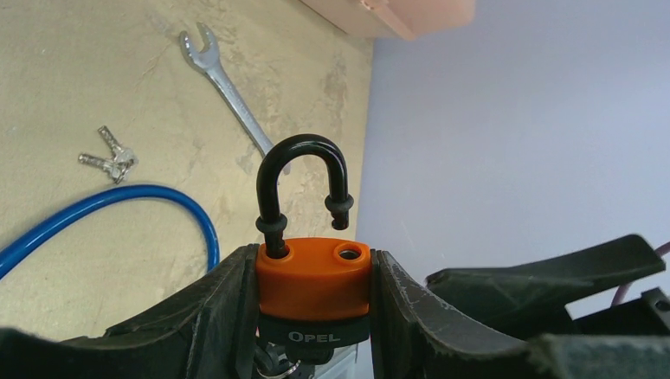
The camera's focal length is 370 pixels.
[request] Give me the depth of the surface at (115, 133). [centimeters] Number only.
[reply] 30.7
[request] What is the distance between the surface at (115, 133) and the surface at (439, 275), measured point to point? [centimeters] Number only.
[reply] 28.1
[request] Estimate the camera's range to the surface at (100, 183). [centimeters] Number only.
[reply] 29.9
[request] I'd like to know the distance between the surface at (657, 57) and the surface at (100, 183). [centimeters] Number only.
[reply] 80.4
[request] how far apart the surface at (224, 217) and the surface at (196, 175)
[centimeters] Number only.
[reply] 6.5
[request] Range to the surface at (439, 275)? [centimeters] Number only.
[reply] 17.0
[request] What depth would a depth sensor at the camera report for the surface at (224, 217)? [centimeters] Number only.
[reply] 42.7
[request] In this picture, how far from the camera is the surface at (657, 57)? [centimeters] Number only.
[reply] 60.1
